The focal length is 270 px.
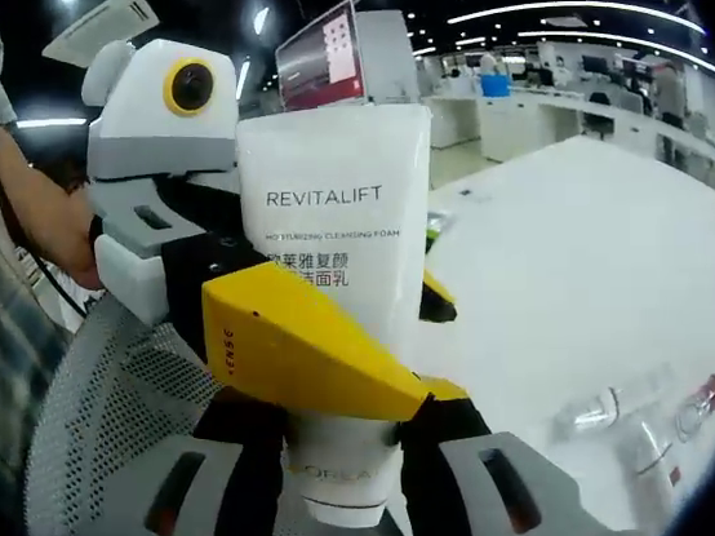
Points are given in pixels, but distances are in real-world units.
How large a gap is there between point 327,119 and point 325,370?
0.223 feet

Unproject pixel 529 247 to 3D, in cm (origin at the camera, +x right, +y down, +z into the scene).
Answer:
(22.7, -2.4, 30.7)

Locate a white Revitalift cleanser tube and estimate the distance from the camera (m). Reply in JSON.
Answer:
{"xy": [336, 287], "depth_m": 0.076}

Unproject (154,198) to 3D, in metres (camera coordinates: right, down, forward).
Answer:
(-0.075, -0.025, 0.079)

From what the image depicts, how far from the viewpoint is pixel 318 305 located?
6.7cm

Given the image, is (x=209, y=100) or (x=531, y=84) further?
(x=531, y=84)

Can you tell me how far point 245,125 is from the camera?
0.073 metres

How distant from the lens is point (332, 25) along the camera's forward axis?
1.295 ft

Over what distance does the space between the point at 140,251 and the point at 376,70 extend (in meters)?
4.716

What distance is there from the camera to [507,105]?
6.533 ft

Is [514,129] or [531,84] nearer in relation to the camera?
[514,129]

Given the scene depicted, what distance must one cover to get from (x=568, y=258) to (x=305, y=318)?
0.347 meters

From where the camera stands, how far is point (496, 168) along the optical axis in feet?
1.812

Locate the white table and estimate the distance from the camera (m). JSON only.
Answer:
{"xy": [571, 287], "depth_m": 0.236}

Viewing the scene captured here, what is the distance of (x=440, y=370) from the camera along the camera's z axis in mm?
215

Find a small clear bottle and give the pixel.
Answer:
(603, 406)

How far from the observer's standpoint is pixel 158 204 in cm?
7.8

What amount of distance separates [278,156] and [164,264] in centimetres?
4.5

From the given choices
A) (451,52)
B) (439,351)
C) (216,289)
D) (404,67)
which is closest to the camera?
(216,289)

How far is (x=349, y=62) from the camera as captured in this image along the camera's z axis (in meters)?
0.422
